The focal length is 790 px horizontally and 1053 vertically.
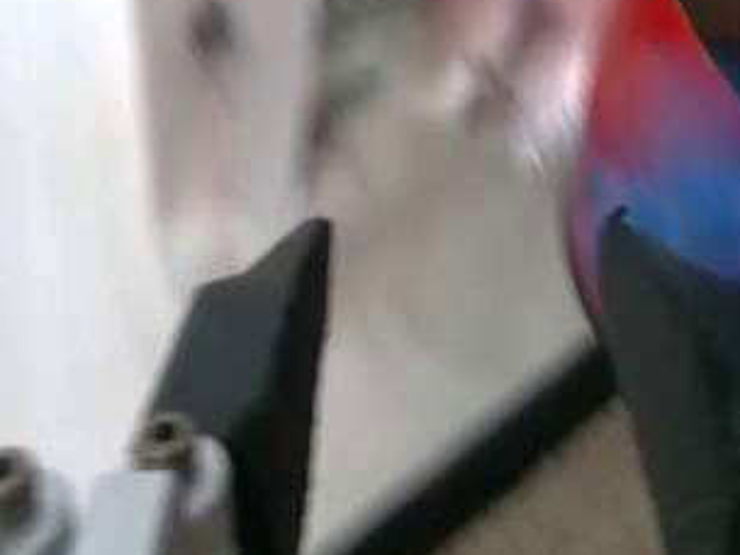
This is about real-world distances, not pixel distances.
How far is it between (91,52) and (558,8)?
0.25m

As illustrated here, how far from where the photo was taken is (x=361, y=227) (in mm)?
457

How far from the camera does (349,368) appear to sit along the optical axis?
18.90 inches

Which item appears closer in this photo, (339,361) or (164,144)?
(164,144)

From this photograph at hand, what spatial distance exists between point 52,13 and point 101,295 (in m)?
0.11

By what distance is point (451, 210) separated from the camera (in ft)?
1.52

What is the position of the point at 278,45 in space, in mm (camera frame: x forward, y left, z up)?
(347, 39, 76)

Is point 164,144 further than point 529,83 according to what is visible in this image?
No

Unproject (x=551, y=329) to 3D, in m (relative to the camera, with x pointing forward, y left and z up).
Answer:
(0.541, -0.125, -0.027)

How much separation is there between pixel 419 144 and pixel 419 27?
0.159 feet

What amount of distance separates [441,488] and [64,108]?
0.29 meters

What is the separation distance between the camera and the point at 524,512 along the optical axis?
548 mm

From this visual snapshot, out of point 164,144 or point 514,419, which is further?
point 514,419

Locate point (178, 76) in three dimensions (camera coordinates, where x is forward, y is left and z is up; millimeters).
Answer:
(365, 87, 69)

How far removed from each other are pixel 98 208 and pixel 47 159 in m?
0.03

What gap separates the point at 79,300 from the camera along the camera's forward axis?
40.7cm

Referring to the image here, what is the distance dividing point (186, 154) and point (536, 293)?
0.26 m

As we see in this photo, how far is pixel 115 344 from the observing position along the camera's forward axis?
1.372 ft

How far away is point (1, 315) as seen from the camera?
393 mm

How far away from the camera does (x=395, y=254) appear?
1.541ft

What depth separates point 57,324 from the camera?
40.5 cm
